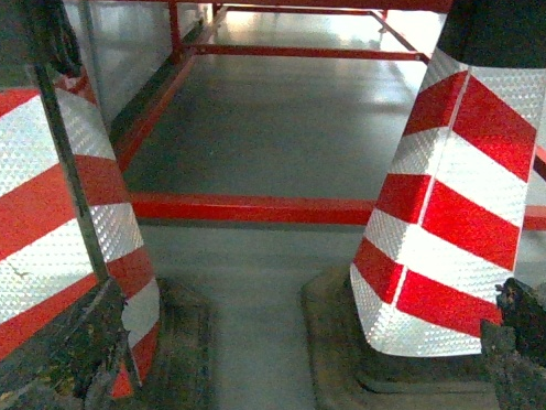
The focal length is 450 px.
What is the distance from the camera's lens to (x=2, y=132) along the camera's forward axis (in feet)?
1.32

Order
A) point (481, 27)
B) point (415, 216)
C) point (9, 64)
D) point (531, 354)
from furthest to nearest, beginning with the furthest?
point (415, 216) → point (481, 27) → point (9, 64) → point (531, 354)

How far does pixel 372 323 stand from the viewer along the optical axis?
2.078 ft

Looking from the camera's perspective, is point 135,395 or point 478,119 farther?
point 135,395

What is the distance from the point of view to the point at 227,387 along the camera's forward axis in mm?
687

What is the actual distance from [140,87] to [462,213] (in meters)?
1.31

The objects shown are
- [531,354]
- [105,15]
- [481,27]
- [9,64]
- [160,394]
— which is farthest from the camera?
[105,15]

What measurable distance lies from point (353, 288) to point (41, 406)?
2.255 feet

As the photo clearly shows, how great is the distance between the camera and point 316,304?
2.650 ft

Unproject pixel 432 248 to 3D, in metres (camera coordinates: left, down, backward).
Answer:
(-0.200, 0.055, -0.559)

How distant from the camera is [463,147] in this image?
502 mm

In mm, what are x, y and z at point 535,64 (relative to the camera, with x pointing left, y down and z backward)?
(-280, -150, -468)

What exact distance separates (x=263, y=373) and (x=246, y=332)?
0.09m

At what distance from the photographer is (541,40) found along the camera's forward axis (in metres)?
0.46

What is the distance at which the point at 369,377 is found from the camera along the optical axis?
66.1cm

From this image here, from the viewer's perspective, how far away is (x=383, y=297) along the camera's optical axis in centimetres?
60.9

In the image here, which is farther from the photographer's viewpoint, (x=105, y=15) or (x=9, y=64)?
(x=105, y=15)

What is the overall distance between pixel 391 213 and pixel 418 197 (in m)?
0.08

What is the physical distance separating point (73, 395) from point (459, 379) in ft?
2.26

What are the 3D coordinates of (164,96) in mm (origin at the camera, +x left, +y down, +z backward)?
(337, -339, -1380)

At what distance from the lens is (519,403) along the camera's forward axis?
0.292ft

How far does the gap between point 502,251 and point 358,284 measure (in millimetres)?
226

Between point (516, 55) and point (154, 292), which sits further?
point (154, 292)
